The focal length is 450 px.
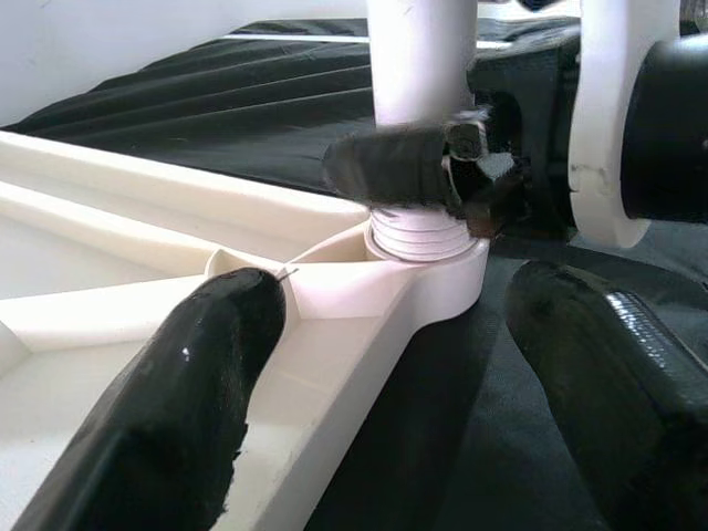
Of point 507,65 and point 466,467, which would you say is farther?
point 466,467

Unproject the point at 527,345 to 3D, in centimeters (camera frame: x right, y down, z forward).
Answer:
(3.3, 1.6, 8.9)

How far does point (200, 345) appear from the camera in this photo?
66mm

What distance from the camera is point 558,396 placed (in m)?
0.078

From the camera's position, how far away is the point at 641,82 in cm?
9.2

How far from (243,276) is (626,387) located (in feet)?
0.227

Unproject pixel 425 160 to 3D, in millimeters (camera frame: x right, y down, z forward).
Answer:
(19, -29, 129)

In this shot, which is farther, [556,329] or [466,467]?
[466,467]

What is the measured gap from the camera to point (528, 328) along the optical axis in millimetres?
88

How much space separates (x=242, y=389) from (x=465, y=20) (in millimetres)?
127

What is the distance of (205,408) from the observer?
61mm

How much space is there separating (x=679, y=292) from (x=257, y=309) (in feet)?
0.768

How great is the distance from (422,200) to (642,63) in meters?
0.065

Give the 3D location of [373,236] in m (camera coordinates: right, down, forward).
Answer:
(0.007, -0.013, 0.214)

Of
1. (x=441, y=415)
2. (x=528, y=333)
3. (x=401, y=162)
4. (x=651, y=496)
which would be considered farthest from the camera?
(x=441, y=415)

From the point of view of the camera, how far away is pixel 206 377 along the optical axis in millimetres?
63

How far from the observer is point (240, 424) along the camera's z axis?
0.075 meters

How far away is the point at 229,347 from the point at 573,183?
0.083m

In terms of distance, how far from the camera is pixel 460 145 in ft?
0.385

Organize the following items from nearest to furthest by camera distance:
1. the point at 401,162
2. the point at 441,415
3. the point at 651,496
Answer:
the point at 651,496, the point at 401,162, the point at 441,415

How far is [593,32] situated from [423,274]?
125 mm

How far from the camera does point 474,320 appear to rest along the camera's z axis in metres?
0.231

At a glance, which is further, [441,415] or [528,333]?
[441,415]
